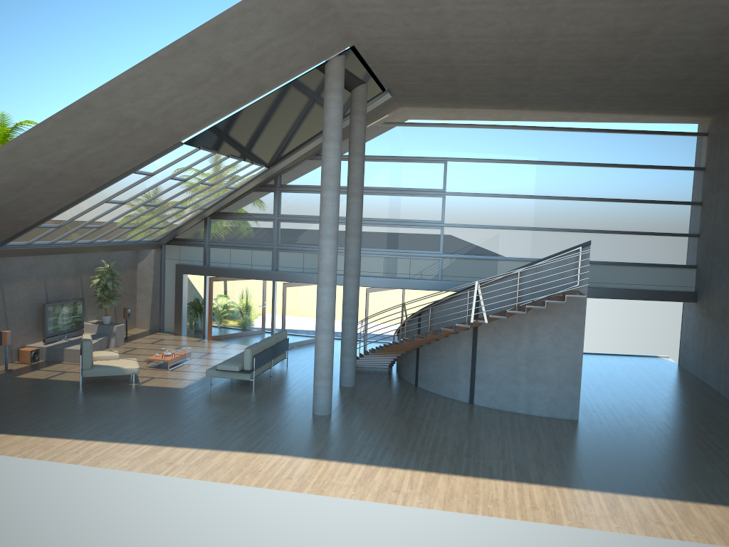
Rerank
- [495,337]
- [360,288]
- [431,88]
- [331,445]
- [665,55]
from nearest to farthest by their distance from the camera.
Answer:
[331,445] < [665,55] < [495,337] < [431,88] < [360,288]

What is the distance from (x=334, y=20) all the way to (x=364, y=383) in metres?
8.23

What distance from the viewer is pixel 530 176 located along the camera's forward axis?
17.8m

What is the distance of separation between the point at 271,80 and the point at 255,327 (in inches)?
426

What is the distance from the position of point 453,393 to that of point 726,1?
8800 mm

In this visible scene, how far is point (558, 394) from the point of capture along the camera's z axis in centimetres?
1281

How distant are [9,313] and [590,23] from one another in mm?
14303

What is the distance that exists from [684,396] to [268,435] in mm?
10162

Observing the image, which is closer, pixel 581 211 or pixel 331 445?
pixel 331 445

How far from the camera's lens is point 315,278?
1854 cm

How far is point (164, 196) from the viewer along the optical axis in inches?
614

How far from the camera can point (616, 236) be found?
58.9 feet

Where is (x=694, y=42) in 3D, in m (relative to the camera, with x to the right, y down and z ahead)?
(5.67, -3.97, 10.85)

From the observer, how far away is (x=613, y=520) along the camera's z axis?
8355mm

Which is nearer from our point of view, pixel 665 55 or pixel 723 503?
pixel 723 503

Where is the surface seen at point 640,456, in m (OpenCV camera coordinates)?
(4.74, 3.14, 10.85)

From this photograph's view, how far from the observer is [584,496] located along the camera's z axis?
9.09 meters

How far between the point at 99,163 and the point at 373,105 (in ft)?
23.2

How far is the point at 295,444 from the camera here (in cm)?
1073

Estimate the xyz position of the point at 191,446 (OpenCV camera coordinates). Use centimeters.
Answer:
(-284, 285, 1039)

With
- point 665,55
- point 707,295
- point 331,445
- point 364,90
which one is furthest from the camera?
point 707,295

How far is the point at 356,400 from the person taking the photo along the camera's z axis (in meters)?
13.5

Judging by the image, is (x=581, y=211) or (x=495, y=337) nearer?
(x=495, y=337)
